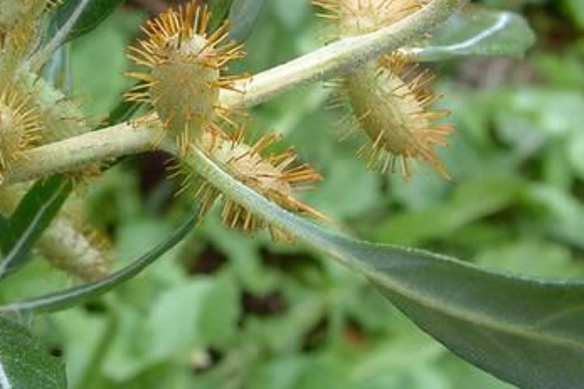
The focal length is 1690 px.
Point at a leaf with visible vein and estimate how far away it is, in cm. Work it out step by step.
Location: (477, 37)
Opposite edges: (401, 51), (530, 29)
Span in the image = √((530 - 401)² + (51 - 29)²) = 131 px
Real span ≈ 1.3 cm
Depth = focal length · real span / span in the image = 1690 · 1.3 / 131 = 16.8 cm
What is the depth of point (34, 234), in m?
0.155
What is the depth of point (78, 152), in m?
0.141
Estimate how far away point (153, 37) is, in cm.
14.0
